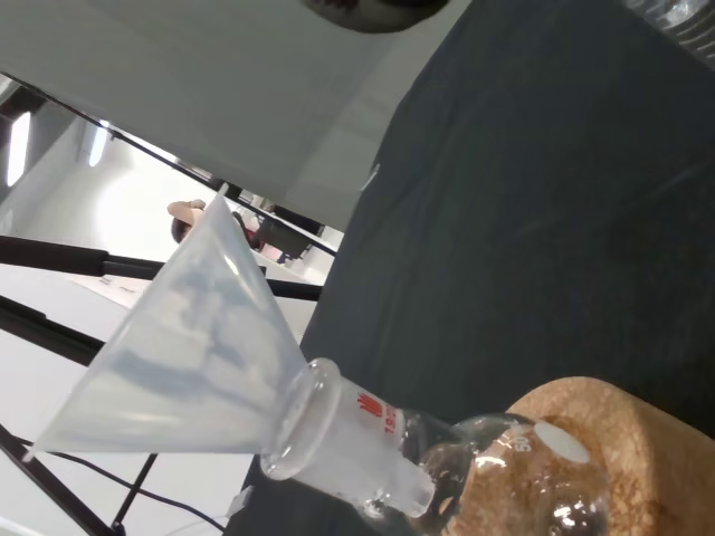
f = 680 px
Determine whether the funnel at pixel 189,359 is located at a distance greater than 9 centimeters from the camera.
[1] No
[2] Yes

[2] Yes

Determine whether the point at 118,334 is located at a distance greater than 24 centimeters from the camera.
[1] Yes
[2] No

[2] No

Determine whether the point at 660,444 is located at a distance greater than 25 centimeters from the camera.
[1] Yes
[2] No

[2] No

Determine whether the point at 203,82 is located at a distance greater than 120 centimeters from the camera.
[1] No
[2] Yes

[2] Yes

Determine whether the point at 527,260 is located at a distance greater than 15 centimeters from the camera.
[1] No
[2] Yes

[2] Yes

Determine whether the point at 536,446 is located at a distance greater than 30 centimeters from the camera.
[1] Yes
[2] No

[2] No

